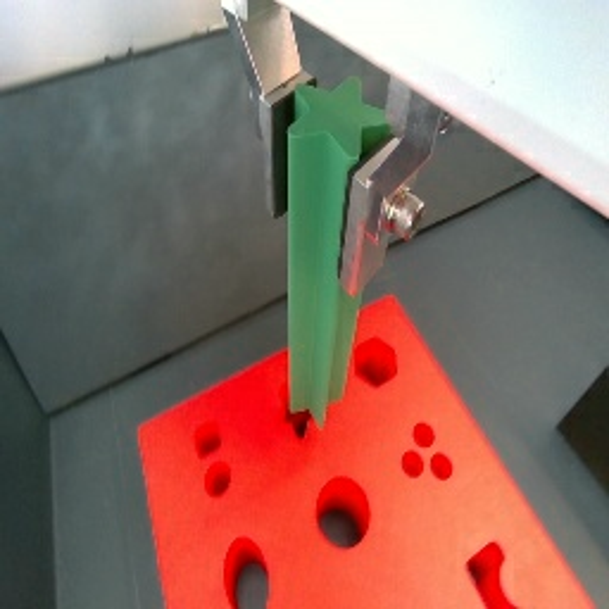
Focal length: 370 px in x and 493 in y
Let me know how far beyond pixel x=151, y=79 pixel x=522, y=222 sits along the viewing direction. -> The difference in camera distance, pixel x=522, y=222 minus pixel x=151, y=79, is 11.6 centimetres.
How far is pixel x=179, y=286 from where the picture was taken? -> The distance between the camera and pixel x=179, y=286 comes out to 36.8 centimetres.
How much distance separates the camera from pixel x=308, y=331? -> In this image, the depth of pixel x=308, y=331 is roughly 19.2 centimetres.
i need the depth for pixel x=469, y=346 -> Pixel x=469, y=346 sits 37.2 centimetres from the camera.
how far away is pixel x=48, y=517 from the camera in this shot -> The distance between the camera and pixel x=48, y=517 comes out to 29.5 centimetres.
